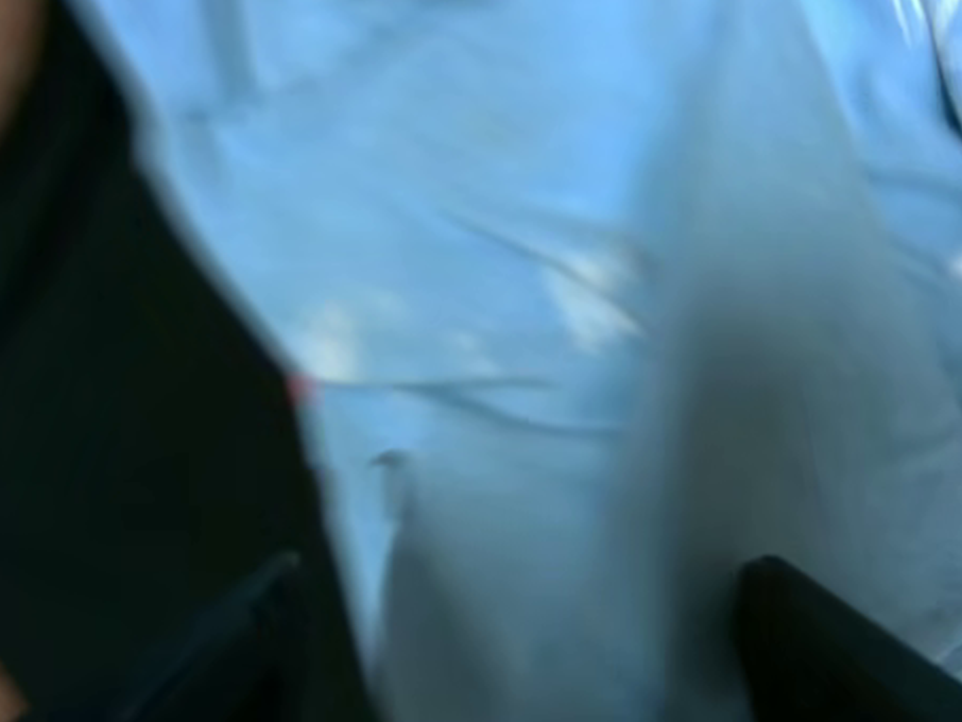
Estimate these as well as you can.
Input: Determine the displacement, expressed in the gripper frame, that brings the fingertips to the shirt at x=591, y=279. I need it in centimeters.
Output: right 1.2 centimetres, up 2.9 centimetres and forward 4.7 centimetres
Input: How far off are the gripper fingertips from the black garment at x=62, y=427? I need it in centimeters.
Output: 11.3 centimetres
